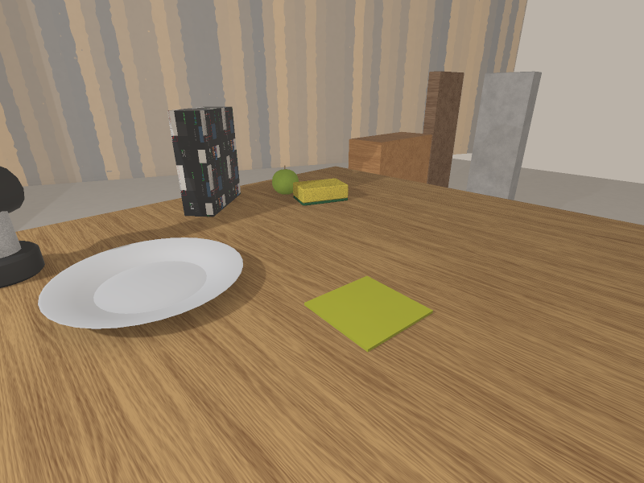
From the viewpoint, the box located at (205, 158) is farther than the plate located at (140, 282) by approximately 8.1 inches.
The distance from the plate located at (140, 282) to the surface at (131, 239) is 7.2 inches.
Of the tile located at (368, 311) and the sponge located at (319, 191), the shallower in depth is the tile.
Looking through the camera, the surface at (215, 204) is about 28.5 inches away.
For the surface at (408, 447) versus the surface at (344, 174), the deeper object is the surface at (344, 174).
